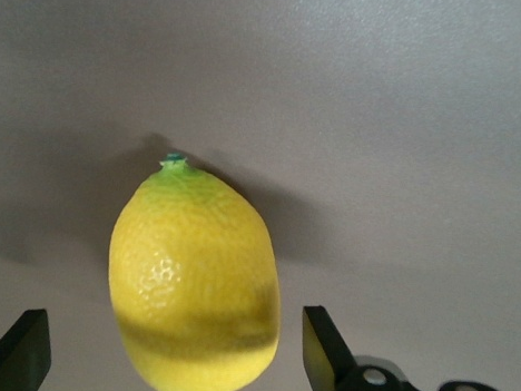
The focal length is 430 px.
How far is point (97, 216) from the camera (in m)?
0.178
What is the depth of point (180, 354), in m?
0.130
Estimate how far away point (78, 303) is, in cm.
19.7
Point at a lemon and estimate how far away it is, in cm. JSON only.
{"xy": [194, 283], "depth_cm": 12.7}
